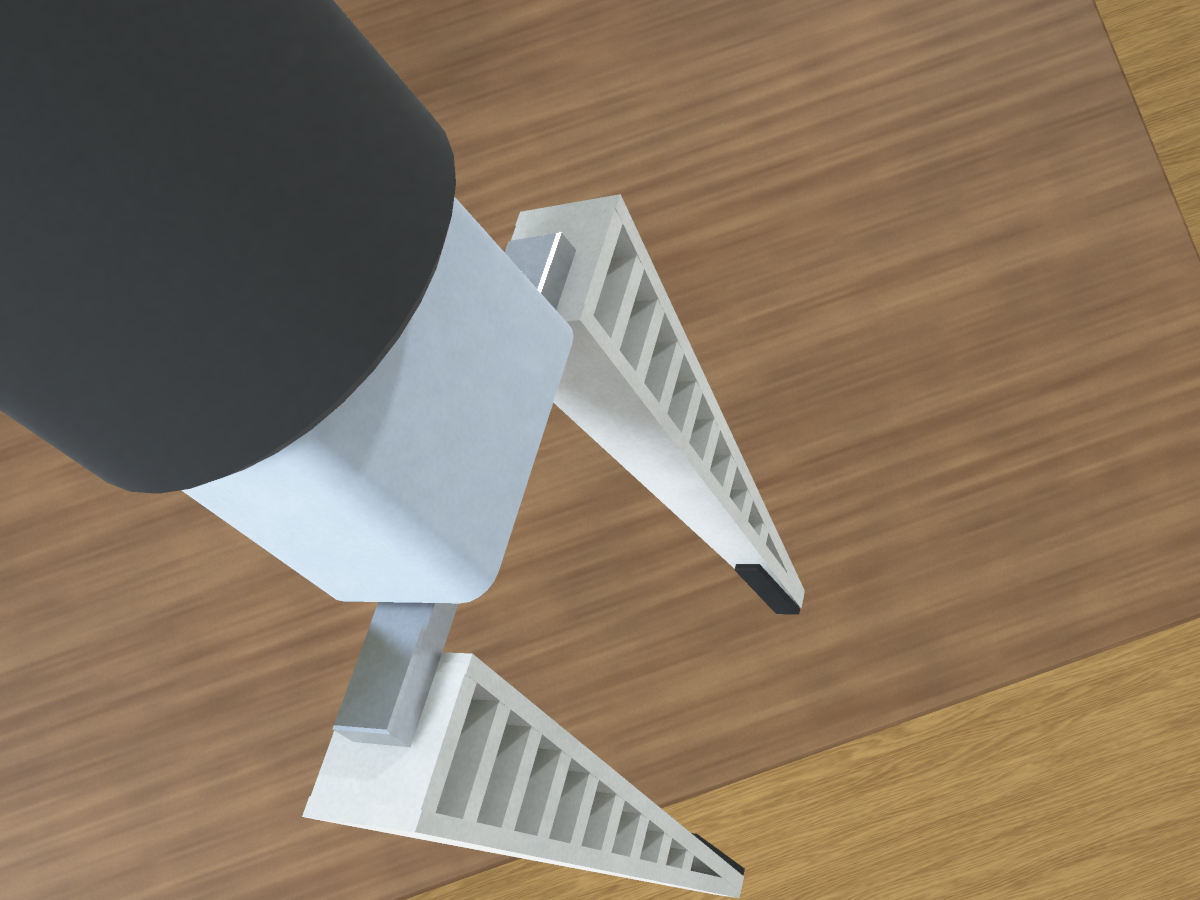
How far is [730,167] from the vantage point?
24.65 inches

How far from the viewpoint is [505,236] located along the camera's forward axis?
62.3 cm

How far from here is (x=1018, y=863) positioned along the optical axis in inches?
54.16

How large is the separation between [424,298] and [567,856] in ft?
0.321

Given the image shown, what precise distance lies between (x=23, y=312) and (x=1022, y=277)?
53.0 cm

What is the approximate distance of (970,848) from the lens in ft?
4.520

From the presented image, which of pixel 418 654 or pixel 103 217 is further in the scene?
pixel 418 654

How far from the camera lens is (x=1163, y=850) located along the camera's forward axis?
1.377 m

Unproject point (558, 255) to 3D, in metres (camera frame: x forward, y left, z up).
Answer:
(0.247, 0.007, 0.034)

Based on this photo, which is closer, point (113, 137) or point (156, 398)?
point (113, 137)

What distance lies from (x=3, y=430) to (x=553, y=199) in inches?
10.08

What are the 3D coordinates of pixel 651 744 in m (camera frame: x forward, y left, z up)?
(0.595, -0.021, -0.122)

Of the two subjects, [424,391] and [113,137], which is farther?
[424,391]

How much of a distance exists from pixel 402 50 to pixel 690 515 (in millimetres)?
401

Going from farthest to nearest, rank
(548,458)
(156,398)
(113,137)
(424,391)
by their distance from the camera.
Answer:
(548,458), (424,391), (156,398), (113,137)

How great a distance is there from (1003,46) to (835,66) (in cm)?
7.5

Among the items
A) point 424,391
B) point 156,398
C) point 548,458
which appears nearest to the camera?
point 156,398

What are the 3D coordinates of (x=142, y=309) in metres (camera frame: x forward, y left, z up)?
(0.155, 0.050, 0.015)

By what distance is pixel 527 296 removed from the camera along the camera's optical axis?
22.0 centimetres

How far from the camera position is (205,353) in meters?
0.161

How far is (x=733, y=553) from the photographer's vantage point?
1.009 ft

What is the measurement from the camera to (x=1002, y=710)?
139.4cm

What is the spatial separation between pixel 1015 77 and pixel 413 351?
504 mm
